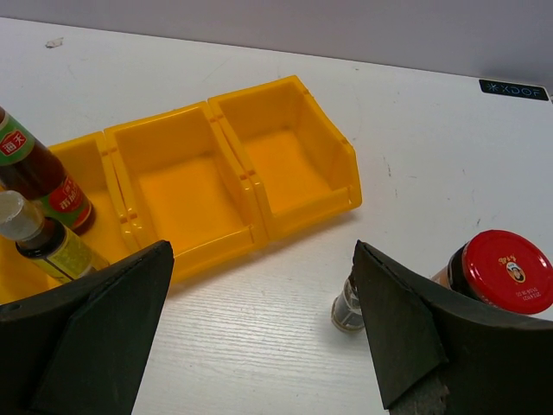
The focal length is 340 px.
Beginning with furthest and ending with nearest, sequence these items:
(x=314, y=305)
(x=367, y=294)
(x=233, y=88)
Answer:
(x=233, y=88)
(x=314, y=305)
(x=367, y=294)

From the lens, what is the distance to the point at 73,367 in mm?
79

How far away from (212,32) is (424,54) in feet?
1.16

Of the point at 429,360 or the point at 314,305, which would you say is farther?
the point at 314,305

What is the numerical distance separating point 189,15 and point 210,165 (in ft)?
0.93

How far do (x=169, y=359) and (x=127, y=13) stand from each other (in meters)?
0.55

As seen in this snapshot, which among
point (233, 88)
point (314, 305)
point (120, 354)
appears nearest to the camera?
point (120, 354)

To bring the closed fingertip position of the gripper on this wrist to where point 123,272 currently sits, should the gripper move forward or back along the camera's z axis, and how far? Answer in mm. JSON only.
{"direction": "back", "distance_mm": 44}

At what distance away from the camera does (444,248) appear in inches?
15.82

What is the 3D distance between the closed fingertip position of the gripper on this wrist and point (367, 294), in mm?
48

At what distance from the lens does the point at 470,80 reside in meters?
0.56

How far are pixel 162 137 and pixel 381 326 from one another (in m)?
0.36

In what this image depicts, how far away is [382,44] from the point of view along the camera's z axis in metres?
0.54

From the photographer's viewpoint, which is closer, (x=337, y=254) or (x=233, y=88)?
(x=337, y=254)

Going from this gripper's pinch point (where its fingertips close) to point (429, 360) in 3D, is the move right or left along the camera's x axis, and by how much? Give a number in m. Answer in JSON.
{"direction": "right", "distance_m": 0.041}

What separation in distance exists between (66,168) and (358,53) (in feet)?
1.54

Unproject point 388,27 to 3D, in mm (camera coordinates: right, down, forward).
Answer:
(173, -287, 520)

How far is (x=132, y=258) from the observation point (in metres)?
0.12

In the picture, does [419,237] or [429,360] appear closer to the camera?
[429,360]

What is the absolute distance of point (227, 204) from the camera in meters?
0.42

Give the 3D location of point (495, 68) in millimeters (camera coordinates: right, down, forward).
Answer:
(362, -238, 554)

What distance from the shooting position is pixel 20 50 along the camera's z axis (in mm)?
546

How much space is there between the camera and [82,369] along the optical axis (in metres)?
0.08

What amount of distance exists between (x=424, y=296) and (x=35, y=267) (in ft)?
1.27

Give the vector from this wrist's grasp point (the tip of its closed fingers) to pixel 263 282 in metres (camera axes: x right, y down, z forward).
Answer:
(-0.009, 0.060, 0.222)

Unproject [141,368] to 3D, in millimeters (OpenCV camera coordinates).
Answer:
(-48, 55, 119)

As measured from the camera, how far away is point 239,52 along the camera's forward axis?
570mm
